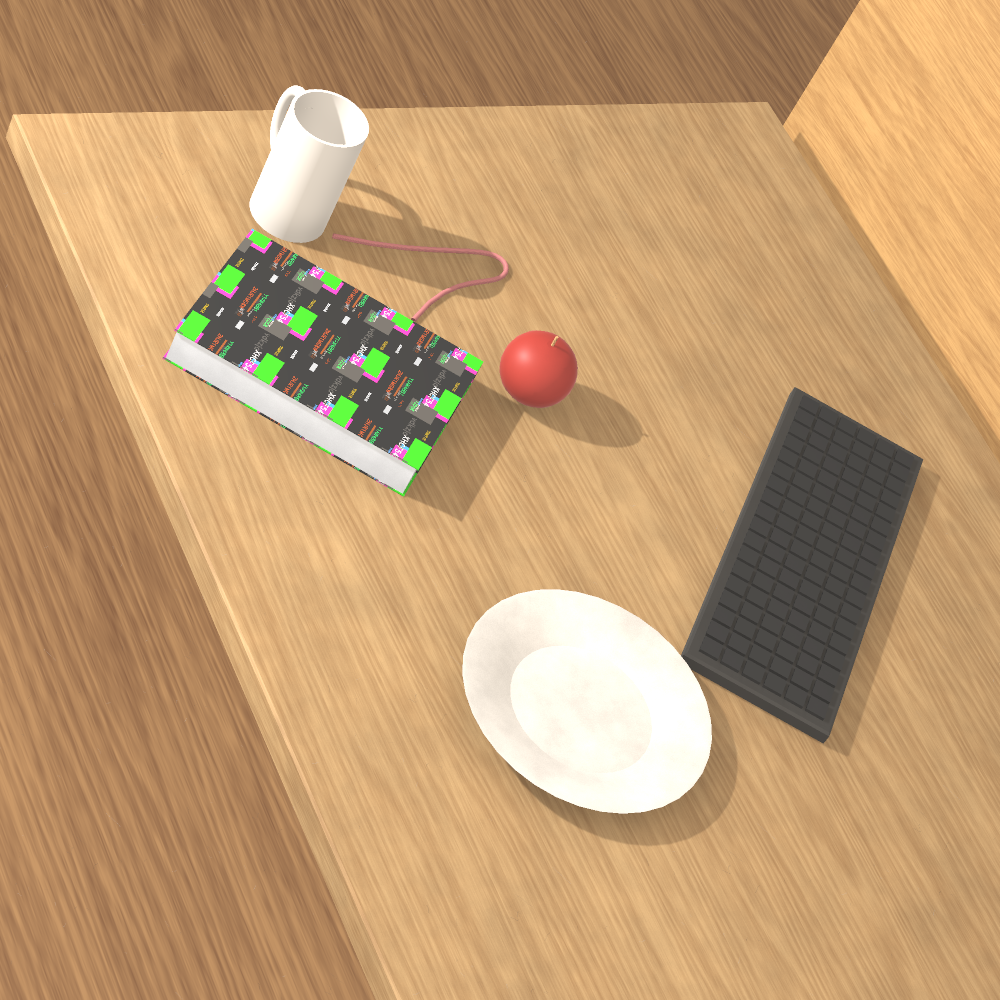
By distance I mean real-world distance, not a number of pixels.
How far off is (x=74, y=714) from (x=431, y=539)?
0.992 meters

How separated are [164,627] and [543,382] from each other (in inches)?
40.46

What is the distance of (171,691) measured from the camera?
2904mm

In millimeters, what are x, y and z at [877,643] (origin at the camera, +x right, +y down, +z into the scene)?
(308, 117, 2073)

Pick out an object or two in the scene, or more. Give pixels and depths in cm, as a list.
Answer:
- plate (587,701): 190.8 cm
- keyboard (804,565): 207.4 cm

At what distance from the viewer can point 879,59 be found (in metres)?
2.443

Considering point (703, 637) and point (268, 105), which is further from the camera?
point (268, 105)

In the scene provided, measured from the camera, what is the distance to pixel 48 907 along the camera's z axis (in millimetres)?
2664

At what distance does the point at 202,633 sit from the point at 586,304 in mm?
935

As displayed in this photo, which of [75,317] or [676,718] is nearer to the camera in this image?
[676,718]

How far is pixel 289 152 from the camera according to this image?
2.056 m

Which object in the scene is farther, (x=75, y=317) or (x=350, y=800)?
(x=75, y=317)

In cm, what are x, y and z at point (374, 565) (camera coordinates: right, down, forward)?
(-9.5, 5.0, 192.0)

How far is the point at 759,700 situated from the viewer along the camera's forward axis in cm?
196.9

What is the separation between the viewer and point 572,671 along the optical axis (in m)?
1.921

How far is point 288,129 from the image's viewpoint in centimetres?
205.0

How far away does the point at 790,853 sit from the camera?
189.3 cm

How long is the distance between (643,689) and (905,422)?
47.1cm
